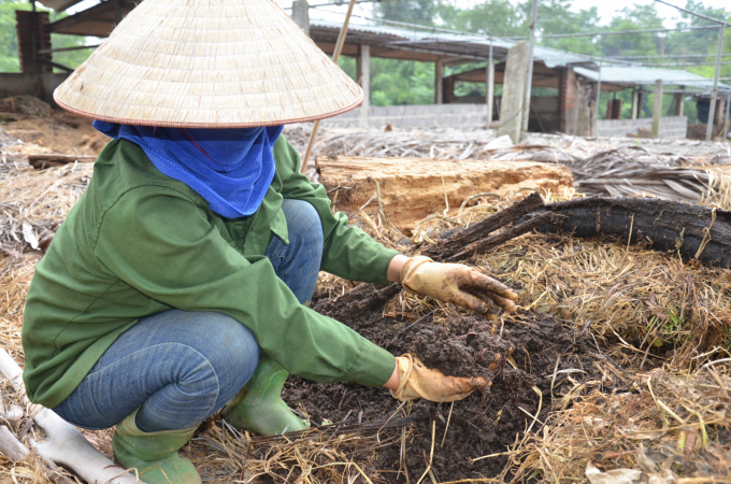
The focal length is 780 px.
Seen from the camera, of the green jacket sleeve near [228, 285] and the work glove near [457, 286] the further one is the work glove.
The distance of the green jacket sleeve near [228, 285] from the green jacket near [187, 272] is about 0.056 m.
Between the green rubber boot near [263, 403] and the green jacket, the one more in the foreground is the green jacket.
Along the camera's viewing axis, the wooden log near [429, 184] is 1.956 m out.
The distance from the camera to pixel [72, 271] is 1.054 m.
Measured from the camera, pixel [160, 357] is 1.041 m away.
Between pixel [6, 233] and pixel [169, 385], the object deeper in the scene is pixel [6, 233].
